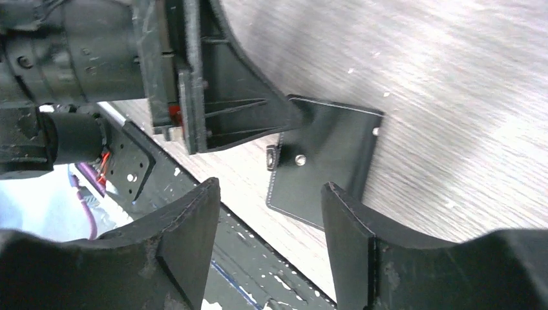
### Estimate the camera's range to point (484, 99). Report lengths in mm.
Approx. 192 millimeters.

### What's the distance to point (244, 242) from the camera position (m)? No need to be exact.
Approx. 0.29 meters.

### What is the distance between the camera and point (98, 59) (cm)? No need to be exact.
Approx. 14 centimeters.

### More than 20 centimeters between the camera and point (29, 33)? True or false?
False.

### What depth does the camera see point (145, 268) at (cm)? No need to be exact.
Approx. 7 centimeters.

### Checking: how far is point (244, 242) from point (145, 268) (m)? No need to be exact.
Approx. 0.23 meters.

